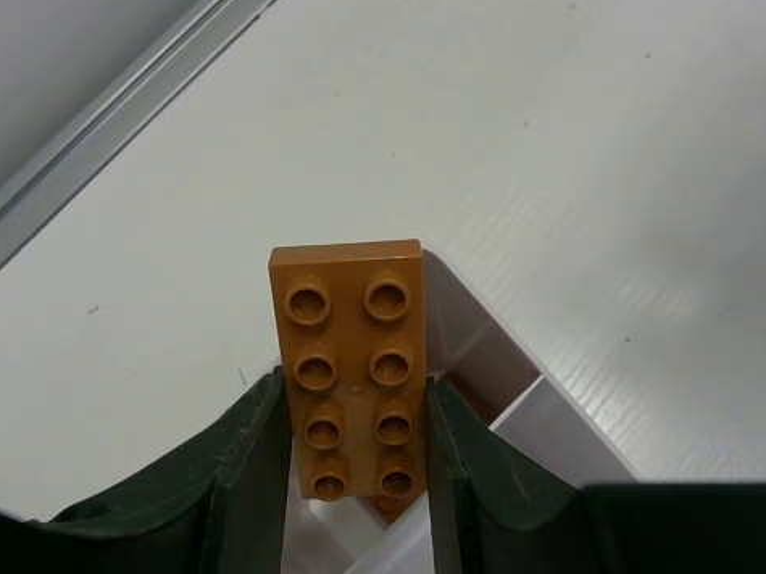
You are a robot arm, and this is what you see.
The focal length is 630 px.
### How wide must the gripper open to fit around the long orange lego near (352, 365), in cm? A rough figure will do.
about 3 cm

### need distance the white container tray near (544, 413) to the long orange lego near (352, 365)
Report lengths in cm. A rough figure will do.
about 7 cm

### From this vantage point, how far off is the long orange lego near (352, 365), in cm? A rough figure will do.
about 14 cm

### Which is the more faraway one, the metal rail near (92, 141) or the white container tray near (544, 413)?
the metal rail

